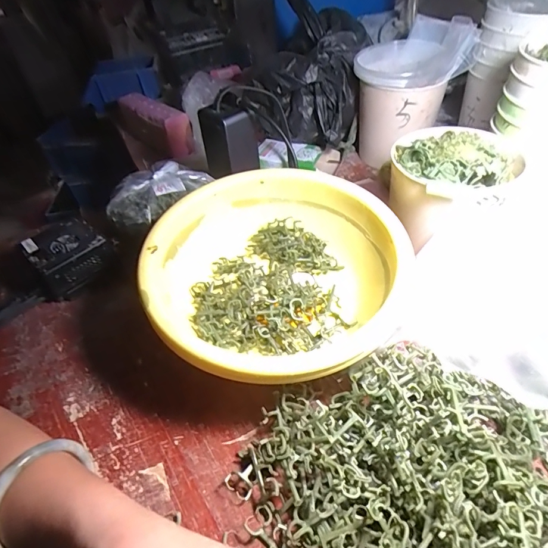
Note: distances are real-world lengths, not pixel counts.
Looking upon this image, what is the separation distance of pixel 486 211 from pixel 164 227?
287mm

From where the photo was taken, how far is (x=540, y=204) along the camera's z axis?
30.6 cm

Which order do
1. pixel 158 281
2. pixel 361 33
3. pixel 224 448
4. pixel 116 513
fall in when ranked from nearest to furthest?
pixel 116 513 < pixel 224 448 < pixel 158 281 < pixel 361 33

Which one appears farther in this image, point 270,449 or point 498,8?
point 498,8

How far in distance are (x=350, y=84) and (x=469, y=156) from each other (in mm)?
262

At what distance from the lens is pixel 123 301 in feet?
1.373

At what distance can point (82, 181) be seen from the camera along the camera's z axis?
1.150 meters

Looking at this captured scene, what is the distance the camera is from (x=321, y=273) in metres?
0.399

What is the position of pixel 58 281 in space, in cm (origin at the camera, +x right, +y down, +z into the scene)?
(-22.8, 0.8, 39.6)

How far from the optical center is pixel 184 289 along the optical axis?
370mm

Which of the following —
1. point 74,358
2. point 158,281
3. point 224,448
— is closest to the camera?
point 224,448

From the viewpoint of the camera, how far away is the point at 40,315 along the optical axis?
41.1 centimetres

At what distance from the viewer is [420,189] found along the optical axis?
13.02 inches

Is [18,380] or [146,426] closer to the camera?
[146,426]

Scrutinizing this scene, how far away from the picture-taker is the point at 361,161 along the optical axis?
575 mm

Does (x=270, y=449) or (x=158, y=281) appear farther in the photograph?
(x=158, y=281)

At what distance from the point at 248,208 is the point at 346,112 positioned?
253 millimetres

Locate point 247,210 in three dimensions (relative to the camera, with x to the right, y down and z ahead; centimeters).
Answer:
(-2.9, -7.1, 41.7)

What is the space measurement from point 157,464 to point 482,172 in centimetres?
35.1

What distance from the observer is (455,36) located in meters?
0.453

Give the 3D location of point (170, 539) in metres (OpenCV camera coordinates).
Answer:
(-0.052, 0.134, 0.188)

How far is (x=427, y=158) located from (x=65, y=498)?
0.374 metres

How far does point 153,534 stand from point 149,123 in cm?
63.5
